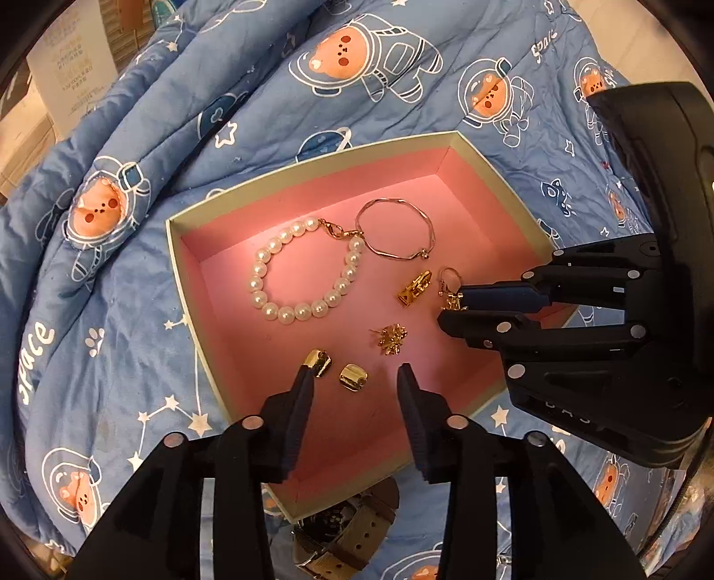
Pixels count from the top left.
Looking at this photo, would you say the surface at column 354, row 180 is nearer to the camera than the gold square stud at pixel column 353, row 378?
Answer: No.
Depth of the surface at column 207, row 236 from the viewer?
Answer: 13.8 cm.
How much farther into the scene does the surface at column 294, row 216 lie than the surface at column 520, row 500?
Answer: 11.9 cm.
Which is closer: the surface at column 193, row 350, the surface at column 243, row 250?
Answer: The surface at column 193, row 350.
